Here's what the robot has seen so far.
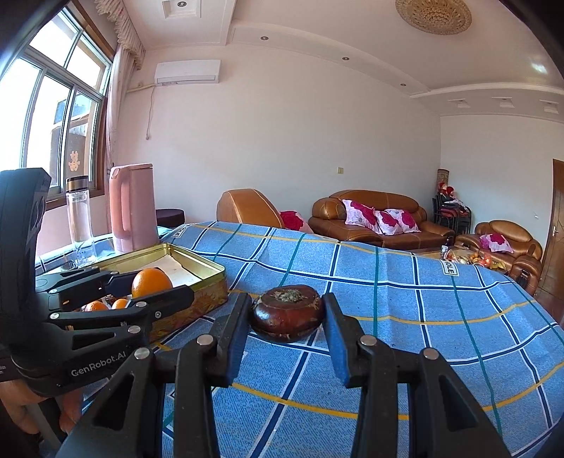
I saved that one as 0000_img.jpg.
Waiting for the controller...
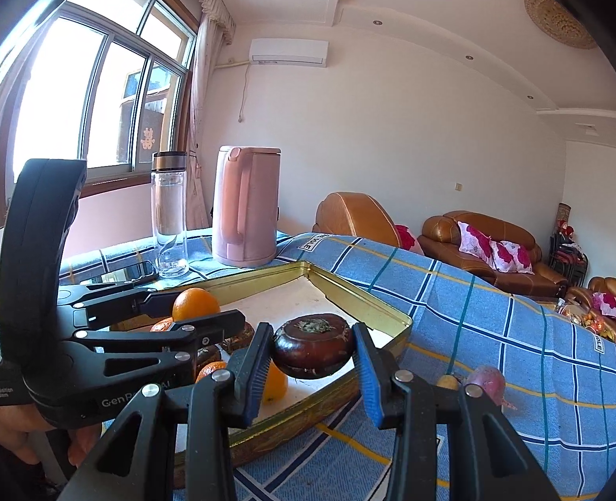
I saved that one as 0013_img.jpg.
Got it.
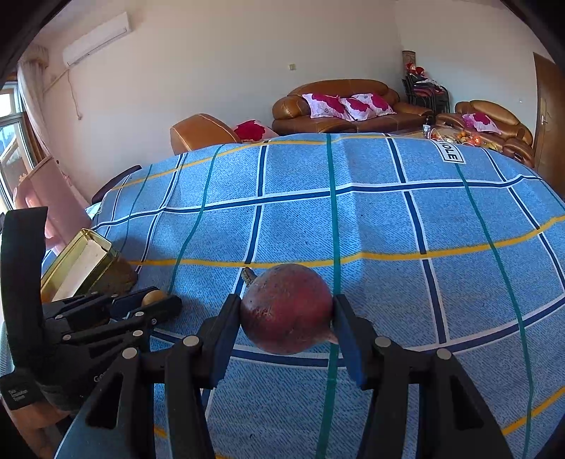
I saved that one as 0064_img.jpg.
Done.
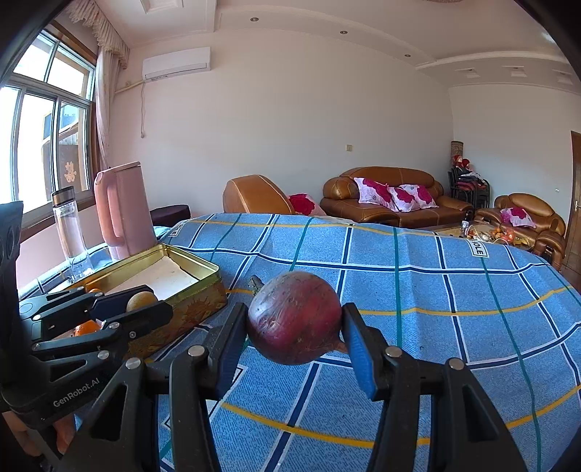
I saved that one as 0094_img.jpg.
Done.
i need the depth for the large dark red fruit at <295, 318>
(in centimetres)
9.5 cm
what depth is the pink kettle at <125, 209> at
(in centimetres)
38.6 cm
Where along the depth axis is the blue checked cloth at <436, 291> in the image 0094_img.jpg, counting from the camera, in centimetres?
25.1 cm
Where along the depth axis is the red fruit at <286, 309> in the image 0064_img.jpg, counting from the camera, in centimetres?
9.5 cm
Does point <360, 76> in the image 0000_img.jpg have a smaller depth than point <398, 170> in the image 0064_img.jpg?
nope
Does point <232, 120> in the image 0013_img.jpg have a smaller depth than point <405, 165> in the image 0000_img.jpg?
yep
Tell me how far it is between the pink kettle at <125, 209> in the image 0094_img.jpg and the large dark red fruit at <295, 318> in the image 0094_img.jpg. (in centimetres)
48.7 cm
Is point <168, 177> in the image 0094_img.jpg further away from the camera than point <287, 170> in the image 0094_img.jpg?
nope
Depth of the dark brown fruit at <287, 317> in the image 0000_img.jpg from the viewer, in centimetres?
9.7 cm
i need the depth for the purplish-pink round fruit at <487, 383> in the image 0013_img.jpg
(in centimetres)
15.2 cm
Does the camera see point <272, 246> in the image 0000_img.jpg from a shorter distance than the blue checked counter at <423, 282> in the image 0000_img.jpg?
nope
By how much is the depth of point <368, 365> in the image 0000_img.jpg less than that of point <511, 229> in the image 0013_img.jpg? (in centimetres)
219.0 cm
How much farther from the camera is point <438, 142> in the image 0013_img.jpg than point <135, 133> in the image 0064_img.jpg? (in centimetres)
56.8 cm
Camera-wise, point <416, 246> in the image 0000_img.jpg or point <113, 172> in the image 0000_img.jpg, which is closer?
point <113, 172> in the image 0000_img.jpg
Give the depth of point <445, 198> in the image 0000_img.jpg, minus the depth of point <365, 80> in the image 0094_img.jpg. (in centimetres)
63.0 cm
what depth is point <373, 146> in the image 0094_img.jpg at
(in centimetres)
271.2 cm
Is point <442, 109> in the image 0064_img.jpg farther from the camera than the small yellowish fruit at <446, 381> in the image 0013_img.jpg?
yep
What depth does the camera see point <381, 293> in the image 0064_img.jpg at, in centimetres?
14.0 cm
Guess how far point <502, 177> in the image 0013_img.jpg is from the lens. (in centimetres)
230.0 cm
